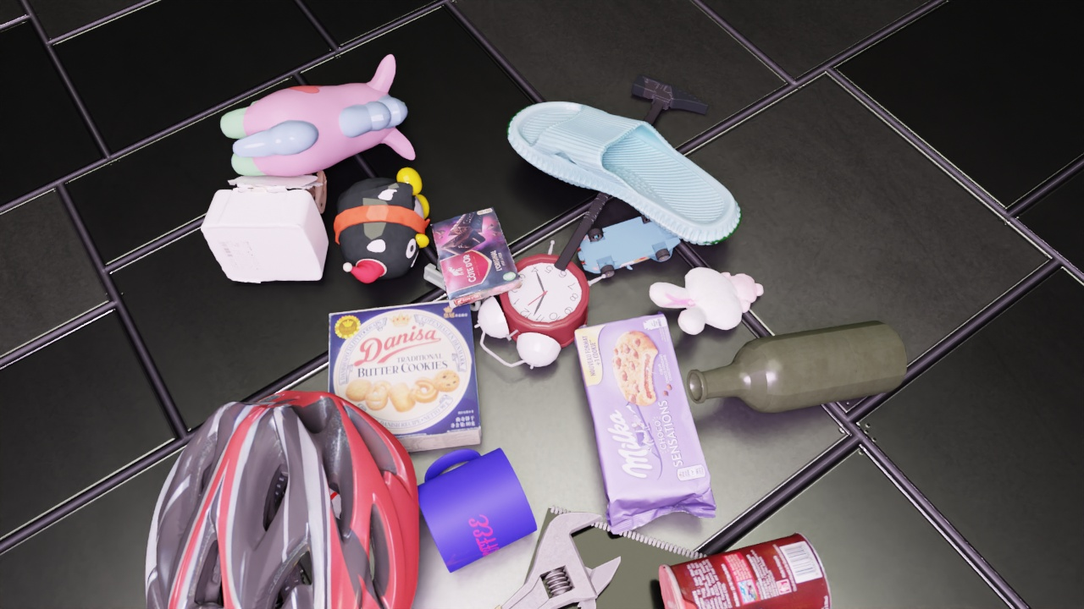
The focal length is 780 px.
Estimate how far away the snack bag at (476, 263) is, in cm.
81.4
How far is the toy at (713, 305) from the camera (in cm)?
80.3
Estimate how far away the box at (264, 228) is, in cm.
83.5
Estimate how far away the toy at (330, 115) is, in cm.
84.8
